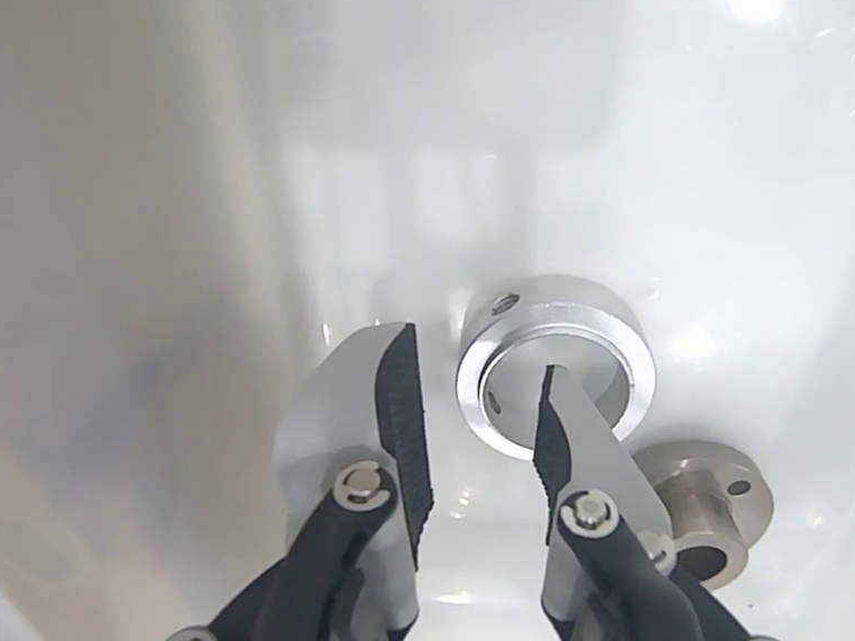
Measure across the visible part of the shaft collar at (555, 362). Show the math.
Physical span ≈ 4.9 cm
Opposite edges: (454, 388), (645, 340)
Span in the image = √((645 − 454)² + (388 − 340)²) = 197 px
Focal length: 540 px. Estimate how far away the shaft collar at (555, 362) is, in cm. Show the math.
Depth = focal length × physical span / span in the image = 540 × 4.9 / 197 = 13.4 cm
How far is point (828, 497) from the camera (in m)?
0.172
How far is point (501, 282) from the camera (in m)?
0.132
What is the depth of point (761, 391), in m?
0.149
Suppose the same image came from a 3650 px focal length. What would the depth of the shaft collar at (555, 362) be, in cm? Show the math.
Depth = focal length × physical span / span in the image = 3650 × 4.9 / 197 = 90.8 cm
